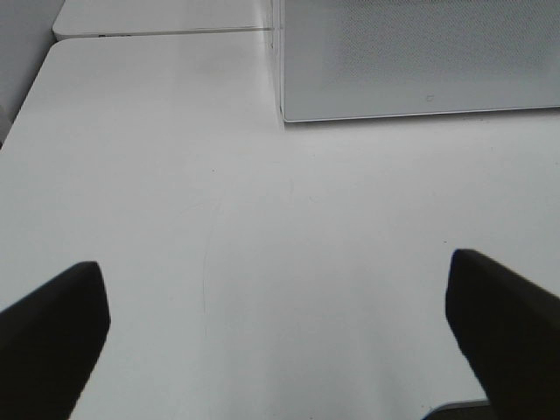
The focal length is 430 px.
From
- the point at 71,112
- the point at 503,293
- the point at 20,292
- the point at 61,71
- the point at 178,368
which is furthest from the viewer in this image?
the point at 61,71

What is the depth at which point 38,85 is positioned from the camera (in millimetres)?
621

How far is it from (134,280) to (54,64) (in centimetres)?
42.0

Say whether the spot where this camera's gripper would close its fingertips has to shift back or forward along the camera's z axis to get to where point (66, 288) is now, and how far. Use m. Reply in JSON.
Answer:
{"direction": "back", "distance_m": 0.020}

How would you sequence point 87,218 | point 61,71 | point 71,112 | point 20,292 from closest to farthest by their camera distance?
1. point 20,292
2. point 87,218
3. point 71,112
4. point 61,71

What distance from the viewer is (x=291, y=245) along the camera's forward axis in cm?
43.2

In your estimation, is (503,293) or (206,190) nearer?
(503,293)

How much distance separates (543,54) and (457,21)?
12.0 cm

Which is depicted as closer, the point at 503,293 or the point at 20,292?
the point at 503,293

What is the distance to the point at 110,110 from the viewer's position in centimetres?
57.9

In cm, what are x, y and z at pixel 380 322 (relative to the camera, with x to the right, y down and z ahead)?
(8.9, 11.4, 37.7)

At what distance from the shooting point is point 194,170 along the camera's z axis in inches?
19.78

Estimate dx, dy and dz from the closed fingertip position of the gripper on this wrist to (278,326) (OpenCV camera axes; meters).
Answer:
(0.000, 0.086, 0.255)

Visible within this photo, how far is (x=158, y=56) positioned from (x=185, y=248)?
0.363 meters

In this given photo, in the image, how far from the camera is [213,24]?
72.2 centimetres

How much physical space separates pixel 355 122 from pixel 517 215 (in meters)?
0.213

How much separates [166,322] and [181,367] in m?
0.043

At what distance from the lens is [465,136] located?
529mm

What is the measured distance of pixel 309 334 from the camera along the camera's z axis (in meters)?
0.371

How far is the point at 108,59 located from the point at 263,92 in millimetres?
253

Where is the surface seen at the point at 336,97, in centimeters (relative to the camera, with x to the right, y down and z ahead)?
(6.8, -11.0, 50.9)

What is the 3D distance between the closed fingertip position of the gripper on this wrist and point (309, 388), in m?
0.255

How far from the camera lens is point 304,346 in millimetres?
364

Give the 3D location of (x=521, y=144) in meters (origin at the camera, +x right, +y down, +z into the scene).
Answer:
(0.287, -0.055, 0.516)

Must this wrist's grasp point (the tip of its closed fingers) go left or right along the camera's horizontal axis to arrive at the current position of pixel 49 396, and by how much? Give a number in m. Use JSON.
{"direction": "left", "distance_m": 0.049}

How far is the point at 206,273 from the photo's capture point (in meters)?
0.412

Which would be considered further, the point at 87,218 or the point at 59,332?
the point at 87,218
